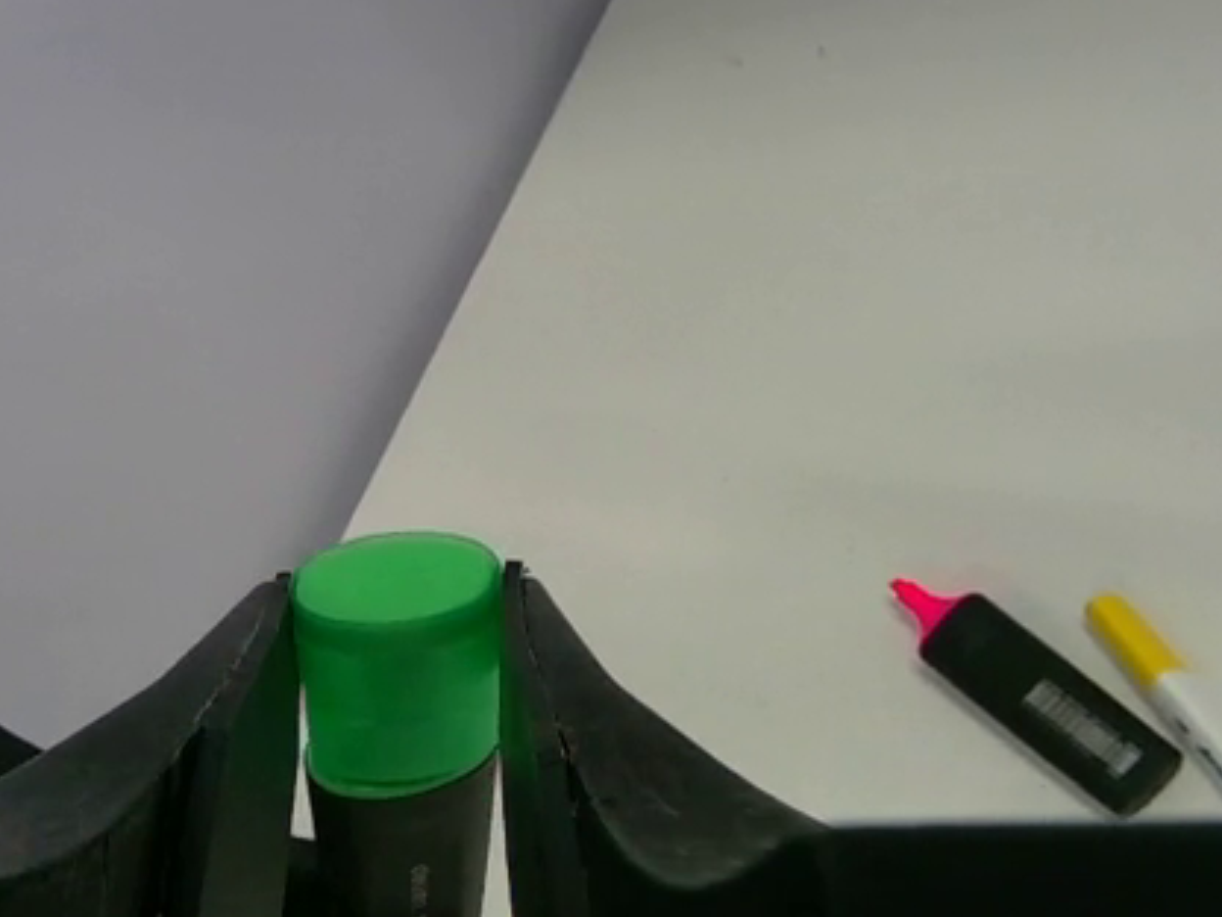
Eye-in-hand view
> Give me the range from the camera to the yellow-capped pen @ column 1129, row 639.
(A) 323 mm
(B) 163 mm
A
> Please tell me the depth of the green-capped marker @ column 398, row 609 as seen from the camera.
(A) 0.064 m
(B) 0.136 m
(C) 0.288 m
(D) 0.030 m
B
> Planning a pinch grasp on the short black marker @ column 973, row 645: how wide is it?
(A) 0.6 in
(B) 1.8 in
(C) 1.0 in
C
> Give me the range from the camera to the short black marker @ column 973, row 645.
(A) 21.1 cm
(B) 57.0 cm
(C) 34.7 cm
C
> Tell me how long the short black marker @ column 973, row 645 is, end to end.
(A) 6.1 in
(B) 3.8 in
B
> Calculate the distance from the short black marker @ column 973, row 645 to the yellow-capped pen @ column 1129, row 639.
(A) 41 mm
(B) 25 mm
A
